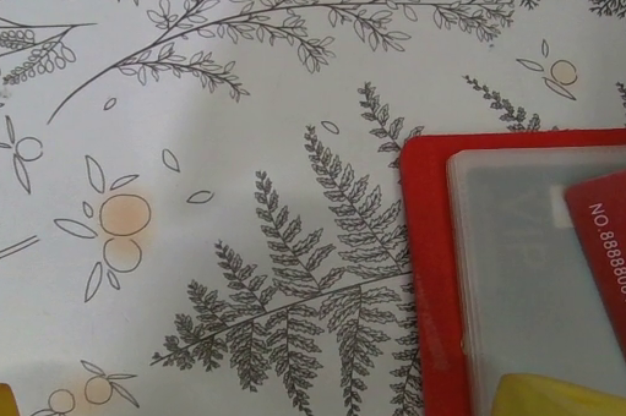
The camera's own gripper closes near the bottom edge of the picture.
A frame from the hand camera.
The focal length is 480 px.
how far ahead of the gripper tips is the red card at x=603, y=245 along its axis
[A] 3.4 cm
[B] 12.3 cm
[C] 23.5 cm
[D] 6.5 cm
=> A
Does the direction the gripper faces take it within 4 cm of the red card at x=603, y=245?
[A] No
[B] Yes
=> A
